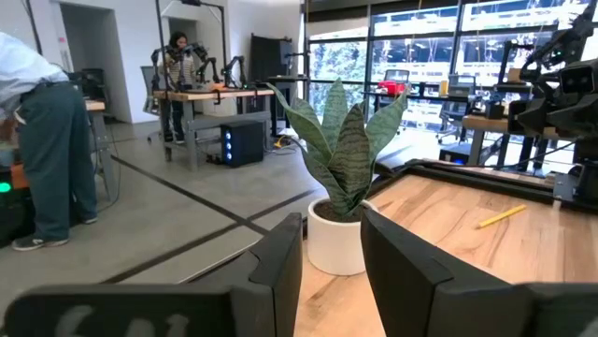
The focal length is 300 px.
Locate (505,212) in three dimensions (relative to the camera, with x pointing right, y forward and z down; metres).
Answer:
(0.394, 0.580, 0.080)

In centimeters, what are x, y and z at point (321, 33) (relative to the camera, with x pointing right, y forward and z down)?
(32.4, 494.1, -226.1)

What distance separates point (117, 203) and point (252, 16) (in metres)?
3.516

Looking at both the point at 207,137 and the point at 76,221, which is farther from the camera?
the point at 207,137

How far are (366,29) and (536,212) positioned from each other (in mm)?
4683

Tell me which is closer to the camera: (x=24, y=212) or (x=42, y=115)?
(x=42, y=115)

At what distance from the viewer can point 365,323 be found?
323mm

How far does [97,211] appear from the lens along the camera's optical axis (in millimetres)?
2497

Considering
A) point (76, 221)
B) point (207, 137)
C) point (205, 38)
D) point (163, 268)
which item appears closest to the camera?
point (163, 268)

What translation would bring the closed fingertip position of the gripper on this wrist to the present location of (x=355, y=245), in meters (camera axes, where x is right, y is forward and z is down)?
(0.059, 0.281, 0.076)

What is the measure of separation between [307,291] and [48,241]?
7.914ft

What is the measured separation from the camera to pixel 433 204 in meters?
0.619

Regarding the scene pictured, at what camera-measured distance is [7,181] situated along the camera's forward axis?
1.941 metres

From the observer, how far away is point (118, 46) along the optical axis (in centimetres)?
476.4

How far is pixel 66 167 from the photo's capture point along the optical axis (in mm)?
2013

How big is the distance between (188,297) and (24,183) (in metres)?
2.692

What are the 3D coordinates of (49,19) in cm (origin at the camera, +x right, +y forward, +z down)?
(-328.5, 390.8, -198.2)

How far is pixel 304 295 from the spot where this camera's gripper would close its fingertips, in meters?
0.286

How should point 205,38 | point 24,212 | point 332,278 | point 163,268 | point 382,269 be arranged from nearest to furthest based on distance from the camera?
point 382,269
point 332,278
point 163,268
point 24,212
point 205,38

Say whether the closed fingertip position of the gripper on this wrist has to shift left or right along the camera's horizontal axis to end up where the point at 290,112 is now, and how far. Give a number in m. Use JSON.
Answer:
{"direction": "left", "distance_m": 0.024}

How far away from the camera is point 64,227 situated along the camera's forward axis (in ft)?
6.742

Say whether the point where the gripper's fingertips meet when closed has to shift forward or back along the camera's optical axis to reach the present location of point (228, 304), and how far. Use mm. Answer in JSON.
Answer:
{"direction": "back", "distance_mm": 74}

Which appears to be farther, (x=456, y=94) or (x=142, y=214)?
(x=456, y=94)

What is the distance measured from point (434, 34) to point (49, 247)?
4.878 meters

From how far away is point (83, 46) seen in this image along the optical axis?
506.2 cm

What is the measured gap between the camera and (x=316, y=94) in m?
5.134

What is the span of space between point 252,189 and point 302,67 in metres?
2.723
